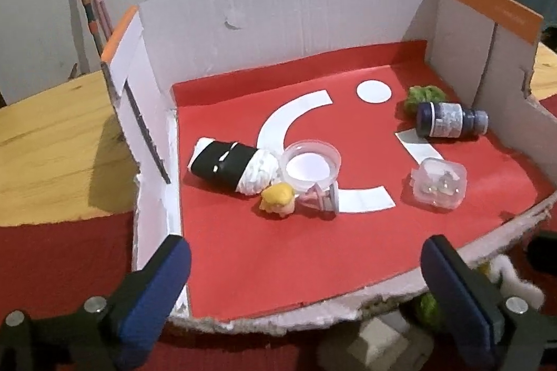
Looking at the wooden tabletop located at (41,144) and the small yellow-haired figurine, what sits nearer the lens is the small yellow-haired figurine.
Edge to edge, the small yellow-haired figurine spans 22 mm.
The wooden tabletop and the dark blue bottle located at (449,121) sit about 404 mm from each other.
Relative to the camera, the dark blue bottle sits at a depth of 235 mm.
